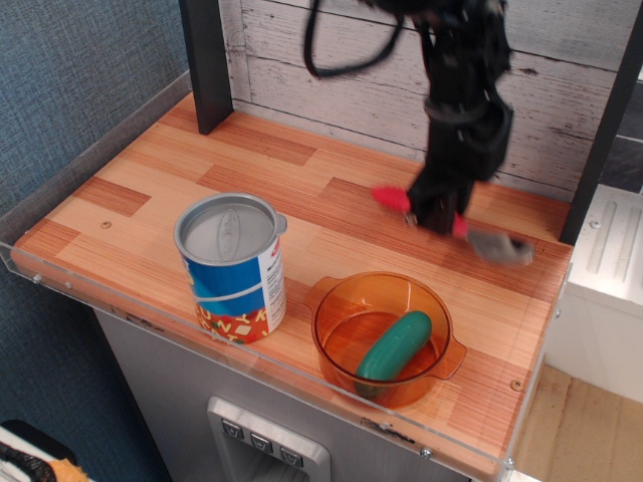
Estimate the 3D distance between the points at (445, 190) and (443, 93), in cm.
7.0
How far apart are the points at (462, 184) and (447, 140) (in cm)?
6.5
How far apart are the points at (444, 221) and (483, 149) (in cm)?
6.8
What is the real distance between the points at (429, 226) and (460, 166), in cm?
6.7
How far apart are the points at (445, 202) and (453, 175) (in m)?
0.022
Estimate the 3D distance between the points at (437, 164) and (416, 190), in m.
0.030
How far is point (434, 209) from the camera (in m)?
0.434
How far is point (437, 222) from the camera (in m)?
0.455
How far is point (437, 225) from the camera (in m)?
0.457
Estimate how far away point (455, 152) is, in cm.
40.5
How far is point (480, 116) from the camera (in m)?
0.381
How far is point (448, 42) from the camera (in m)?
0.376
